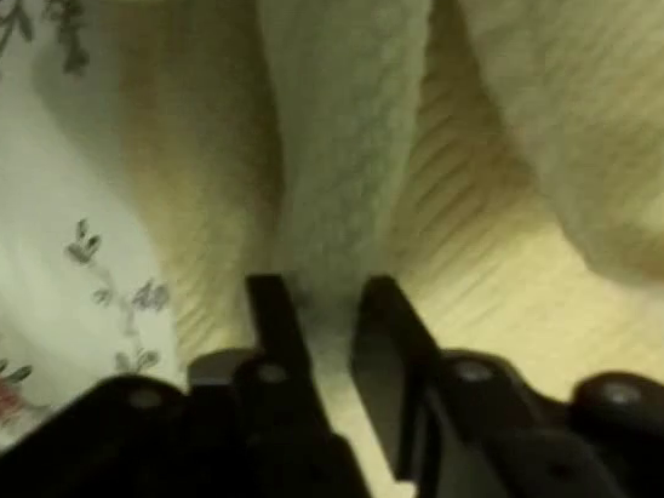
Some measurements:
Query: What distance separates the spot at pixel 398,354 from the camera? Answer in a sentence.
Result: From the viewpoint of this photo, the spot at pixel 398,354 is 14.7 centimetres away.
Query: The cream towel located at 344,90 and the spot at pixel 636,53: distance? Answer in a sentence.
Result: The spot at pixel 636,53 lies at a distance from the cream towel located at 344,90 of about 6.1 centimetres.
Query: Farther one, the cream towel located at 344,90 or the spot at pixel 636,53? Answer in a sentence.
Result: Of the pair the cream towel located at 344,90 and the spot at pixel 636,53, the one farther out is the spot at pixel 636,53.
Query: Find the distance between the spot at pixel 388,285 and the camera. Answer in a sentence.
Result: In camera coordinates, the spot at pixel 388,285 has a depth of 16.6 centimetres.
Query: what is distance of the spot at pixel 66,238 to the camera
Answer in a sentence.
Result: From the lens, the spot at pixel 66,238 is about 25.9 centimetres away.
